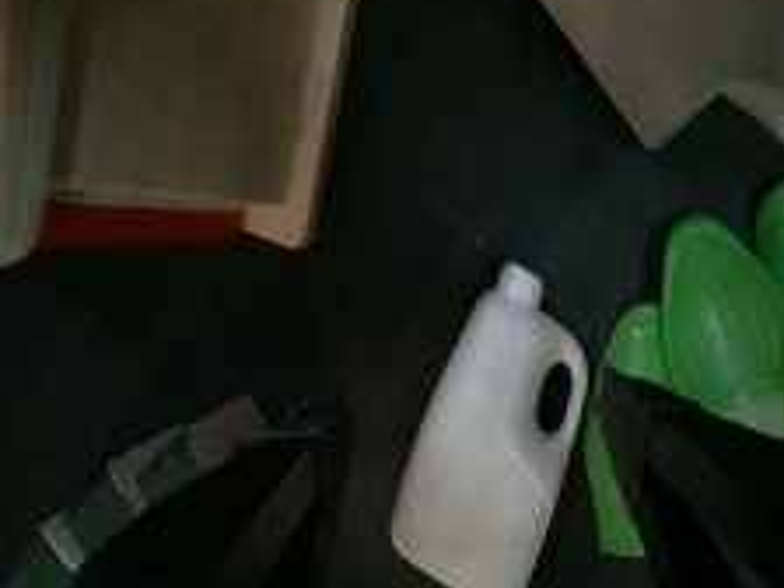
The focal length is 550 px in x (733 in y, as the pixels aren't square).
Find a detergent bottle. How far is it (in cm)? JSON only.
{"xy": [488, 449], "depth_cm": 14.9}
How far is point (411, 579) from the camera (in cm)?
18.2
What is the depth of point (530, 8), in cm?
15.8
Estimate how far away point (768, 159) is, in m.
0.151
